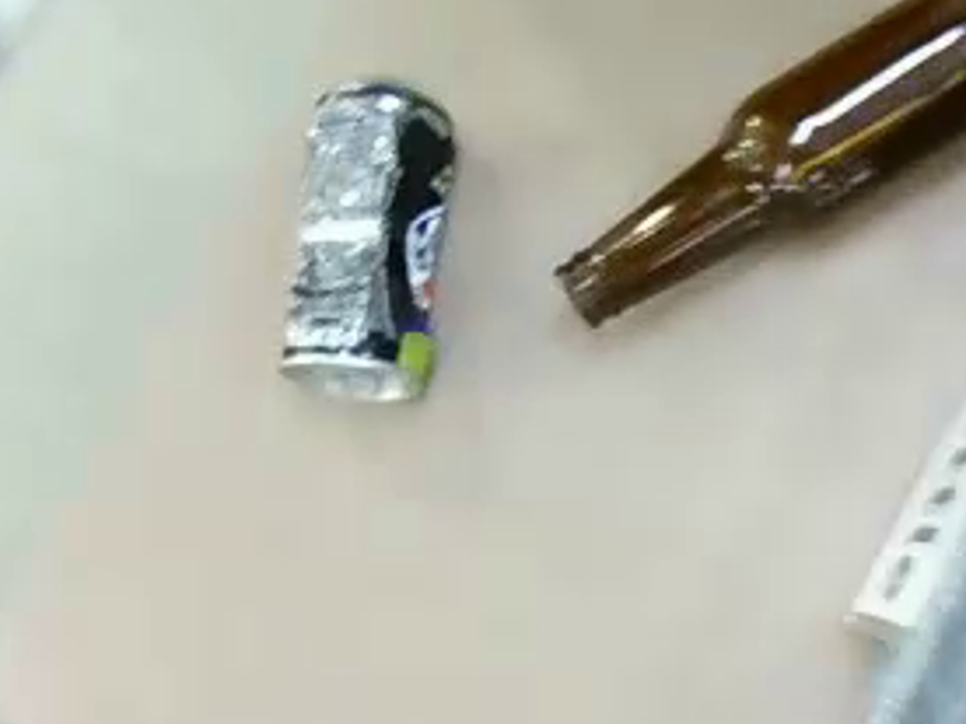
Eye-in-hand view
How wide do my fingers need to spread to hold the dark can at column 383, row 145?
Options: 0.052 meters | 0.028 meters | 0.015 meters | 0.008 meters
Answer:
0.052 meters
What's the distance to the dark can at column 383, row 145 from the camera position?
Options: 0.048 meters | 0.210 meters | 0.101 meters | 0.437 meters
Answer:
0.437 meters
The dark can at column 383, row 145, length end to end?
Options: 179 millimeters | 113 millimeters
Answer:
113 millimeters
